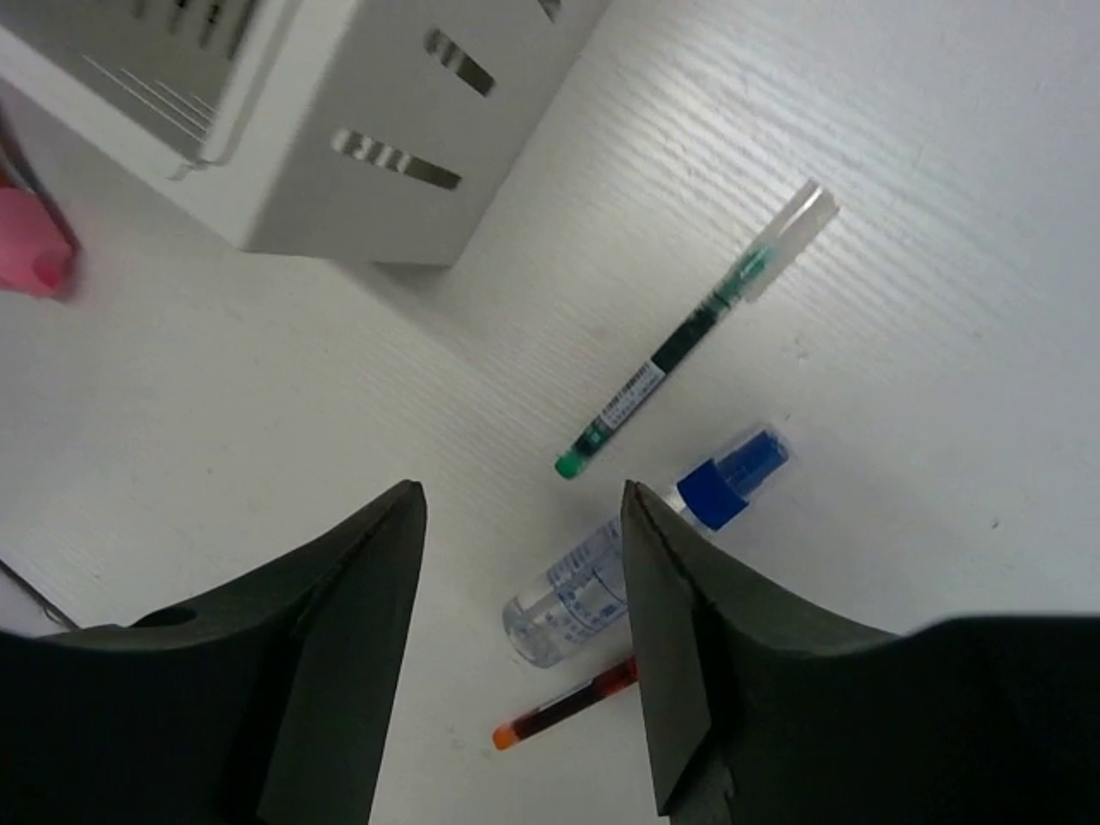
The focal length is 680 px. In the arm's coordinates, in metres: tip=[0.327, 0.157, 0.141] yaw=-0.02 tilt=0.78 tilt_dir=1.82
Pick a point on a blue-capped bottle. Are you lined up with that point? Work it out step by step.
Blue-capped bottle: at (578, 597)
Going straight down, the gripper lands at: (612, 424)
Error right in the image ≈ -0.009 m
Error up in the image ≈ -0.064 m
Image right, in the arm's axes = (cos(yaw), sin(yaw)) = (cos(-0.02), sin(-0.02)) = (1.000, -0.020)
Image up, in the arm's axes = (-sin(yaw), cos(yaw)) = (0.020, 1.000)
Move = error right · image right + error up · image up = -0.009 · (1.000, -0.020) + (-0.064) · (0.020, 1.000) = (-0.010, -0.064) m
New position = tip + move = (0.327, 0.157) + (-0.010, -0.064) = (0.317, 0.093) m
Length of the move = √((-0.010)² + (-0.064)²) = 0.065 m
Lined up (within 0.02 m)? 0.065 ≥ 0.02, so no
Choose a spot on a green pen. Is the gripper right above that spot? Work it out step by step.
Green pen: at (793, 231)
Going straight down, the gripper lands at: (612, 424)
Error right in the image ≈ 0.063 m
Error up in the image ≈ 0.071 m
Image right, in the arm's axes = (cos(yaw), sin(yaw)) = (cos(-0.02), sin(-0.02)) = (1.000, -0.020)
Image up, in the arm's axes = (-sin(yaw), cos(yaw)) = (0.020, 1.000)
Move = error right · image right + error up · image up = 0.063 · (1.000, -0.020) + 0.071 · (0.020, 1.000) = (0.064, 0.070) m
New position = tip + move = (0.327, 0.157) + (0.064, 0.070) = (0.391, 0.227) m
Length of the move = √(0.064² + 0.070²) = 0.095 m
Lined up (within 0.02 m)? 0.095 ≥ 0.02, so no
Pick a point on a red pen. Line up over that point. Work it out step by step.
Red pen: at (616, 678)
Going straight down, the gripper lands at: (612, 424)
Error right in the image ≈ 0.003 m
Error up in the image ≈ -0.109 m
Image right, in the arm's axes = (cos(yaw), sin(yaw)) = (cos(-0.02), sin(-0.02)) = (1.000, -0.020)
Image up, in the arm's axes = (-sin(yaw), cos(yaw)) = (0.020, 1.000)
Move = error right · image right + error up · image up = 0.003 · (1.000, -0.020) + (-0.109) · (0.020, 1.000) = (0.001, -0.109) m
New position = tip + move = (0.327, 0.157) + (0.001, -0.109) = (0.328, 0.048) m
Length of the move = √(0.001² + (-0.109)²) = 0.109 m
Already lined up (within 0.02 m)? 0.109 ≥ 0.02, so no
